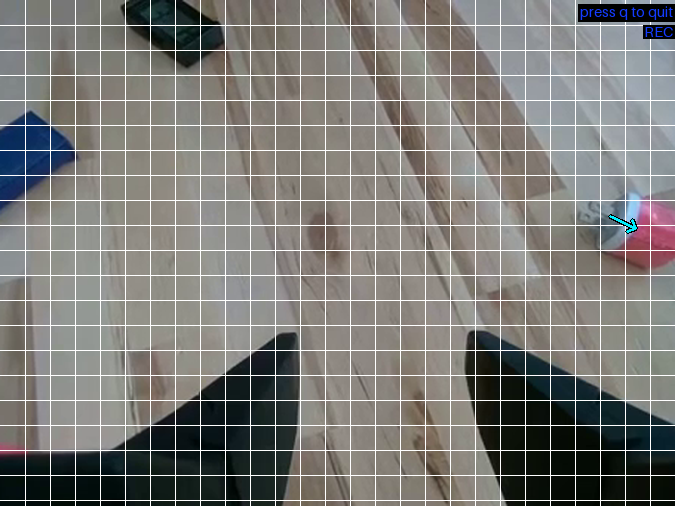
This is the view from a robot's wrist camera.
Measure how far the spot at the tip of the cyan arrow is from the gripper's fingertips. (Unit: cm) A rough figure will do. 20 centimetres from the fingertips.
